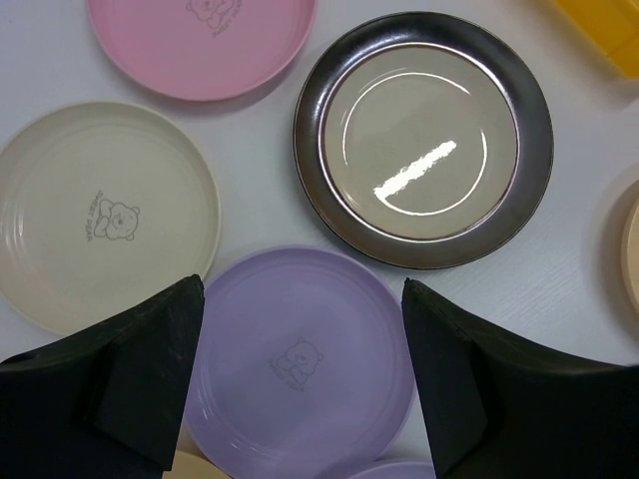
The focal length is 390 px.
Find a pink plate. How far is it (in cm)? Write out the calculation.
Pixel: (203, 50)
Edges: (105, 50), (299, 50)
Apparent size = 299 − 105 = 194 px
Physical size ≈ 16.6 cm
Depth = focal length × physical size ÷ apparent size = 390 × 16.6 ÷ 194 = 33.4 cm
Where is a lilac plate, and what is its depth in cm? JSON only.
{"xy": [303, 389], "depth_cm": 33.4}
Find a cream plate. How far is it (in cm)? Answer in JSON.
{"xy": [110, 202], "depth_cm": 33.9}
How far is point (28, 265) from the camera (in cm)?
33.2
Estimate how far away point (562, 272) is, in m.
0.354
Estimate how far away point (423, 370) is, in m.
0.120
